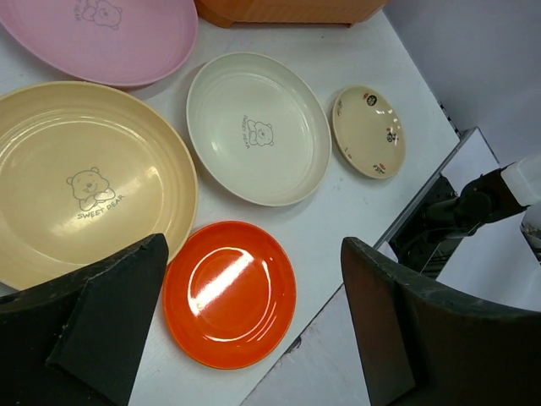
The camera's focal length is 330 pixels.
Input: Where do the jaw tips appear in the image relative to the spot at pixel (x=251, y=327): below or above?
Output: above
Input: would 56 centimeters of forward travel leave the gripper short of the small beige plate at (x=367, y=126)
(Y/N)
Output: N
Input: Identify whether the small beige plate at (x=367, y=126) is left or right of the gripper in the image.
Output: right
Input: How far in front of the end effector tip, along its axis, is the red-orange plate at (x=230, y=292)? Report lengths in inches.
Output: 2.9 inches
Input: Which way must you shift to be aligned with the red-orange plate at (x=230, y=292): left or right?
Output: left
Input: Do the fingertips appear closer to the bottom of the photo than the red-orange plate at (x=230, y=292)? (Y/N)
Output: N
